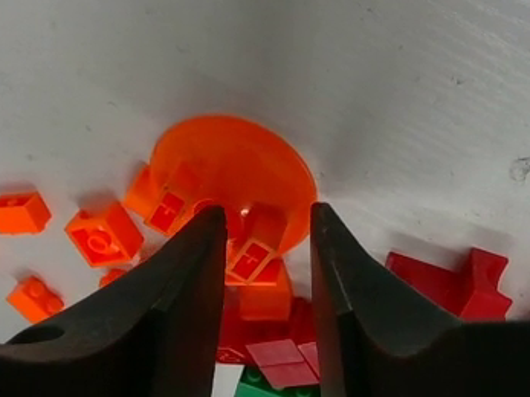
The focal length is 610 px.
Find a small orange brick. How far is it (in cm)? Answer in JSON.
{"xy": [16, 211], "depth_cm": 18.1}
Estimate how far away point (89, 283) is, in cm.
20.1
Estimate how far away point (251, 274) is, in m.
0.15
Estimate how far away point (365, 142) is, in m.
0.15
